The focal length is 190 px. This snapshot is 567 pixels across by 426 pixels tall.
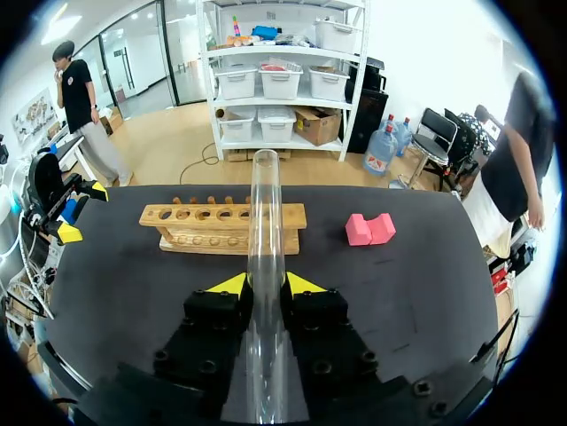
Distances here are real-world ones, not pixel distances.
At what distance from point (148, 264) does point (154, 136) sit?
2.566 m

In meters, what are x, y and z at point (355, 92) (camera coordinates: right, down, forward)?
(0.646, -0.875, 1.145)

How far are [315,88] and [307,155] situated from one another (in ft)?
2.217

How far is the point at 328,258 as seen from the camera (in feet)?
0.948

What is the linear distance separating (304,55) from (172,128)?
1.954 metres

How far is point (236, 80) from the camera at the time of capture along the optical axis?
42.88 inches

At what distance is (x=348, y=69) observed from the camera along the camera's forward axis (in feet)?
4.313

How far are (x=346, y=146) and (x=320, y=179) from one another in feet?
1.407

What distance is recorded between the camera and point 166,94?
3.073 m

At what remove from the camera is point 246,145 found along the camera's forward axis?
1.559 metres

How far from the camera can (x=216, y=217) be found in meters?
0.235

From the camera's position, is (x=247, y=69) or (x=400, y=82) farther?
(x=400, y=82)

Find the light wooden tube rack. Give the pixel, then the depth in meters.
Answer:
(222, 227), 0.231 meters

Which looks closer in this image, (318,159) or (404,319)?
(404,319)

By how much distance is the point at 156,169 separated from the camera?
65.56 inches

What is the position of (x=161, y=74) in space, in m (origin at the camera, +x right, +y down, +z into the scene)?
(-2.490, -2.991, 2.890)

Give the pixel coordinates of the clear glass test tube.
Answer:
[267,214]

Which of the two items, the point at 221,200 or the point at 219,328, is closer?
the point at 219,328

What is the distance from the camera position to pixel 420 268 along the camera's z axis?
0.860ft
